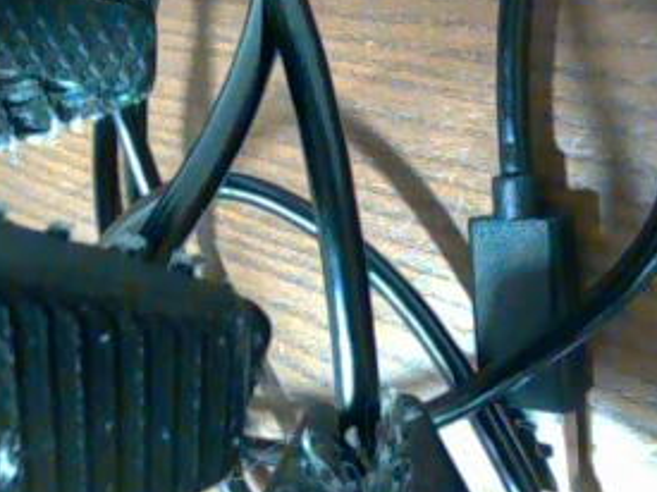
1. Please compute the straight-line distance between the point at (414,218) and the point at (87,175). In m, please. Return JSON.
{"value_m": 0.090}
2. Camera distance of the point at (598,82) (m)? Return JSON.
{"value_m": 0.104}
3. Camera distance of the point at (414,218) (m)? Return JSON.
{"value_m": 0.125}
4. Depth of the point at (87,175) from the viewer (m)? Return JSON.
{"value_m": 0.181}
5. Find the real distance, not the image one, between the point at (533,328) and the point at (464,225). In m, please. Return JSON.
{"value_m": 0.022}
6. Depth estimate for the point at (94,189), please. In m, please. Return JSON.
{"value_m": 0.170}
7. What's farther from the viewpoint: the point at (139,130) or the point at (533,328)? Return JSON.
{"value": "point at (139,130)"}
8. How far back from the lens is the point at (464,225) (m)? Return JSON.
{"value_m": 0.120}
